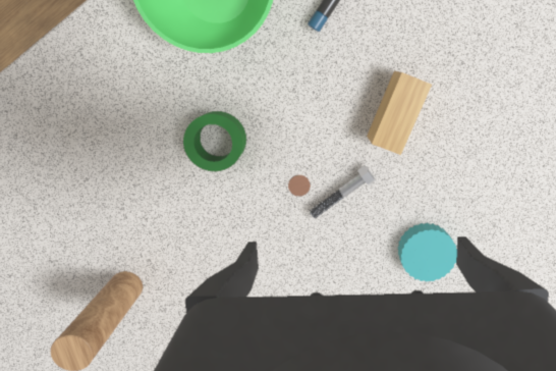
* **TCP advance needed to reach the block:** 14 cm
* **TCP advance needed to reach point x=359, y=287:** 17 cm
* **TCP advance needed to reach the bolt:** 16 cm
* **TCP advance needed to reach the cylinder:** 9 cm
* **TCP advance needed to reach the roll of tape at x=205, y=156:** 15 cm
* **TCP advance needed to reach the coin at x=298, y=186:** 16 cm
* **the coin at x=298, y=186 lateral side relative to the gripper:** Left
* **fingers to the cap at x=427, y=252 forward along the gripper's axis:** 16 cm
